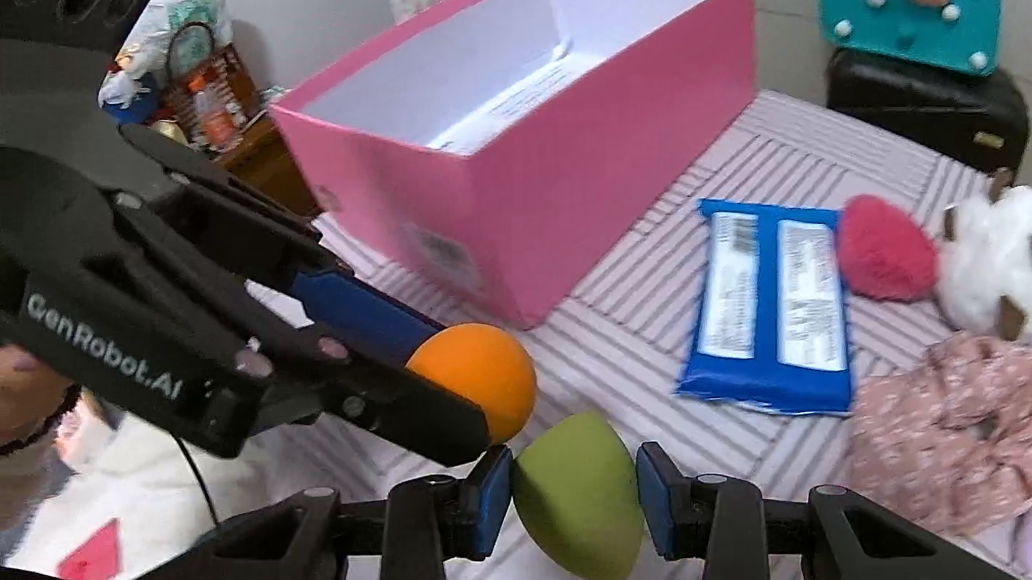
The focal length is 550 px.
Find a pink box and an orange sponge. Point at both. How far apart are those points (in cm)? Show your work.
Pink box: at (524, 137), depth ≈ 21.6 cm
Orange sponge: at (476, 373), depth ≈ 15.0 cm
Gap across the image ≈ 9.4 cm
Depth gap = 21.6 - 15.0 = 6.6 cm
Total distance = sqrt(gap across the image^2 + depth gap^2) = sqrt(9.4^2 + 6.6^2) = 11.5 cm
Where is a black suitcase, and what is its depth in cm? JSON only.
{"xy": [930, 111], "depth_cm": 63.7}
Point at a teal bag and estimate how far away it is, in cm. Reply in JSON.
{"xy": [908, 3], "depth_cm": 57.2}
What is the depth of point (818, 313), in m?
0.242
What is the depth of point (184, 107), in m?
0.887
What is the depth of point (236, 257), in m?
0.148
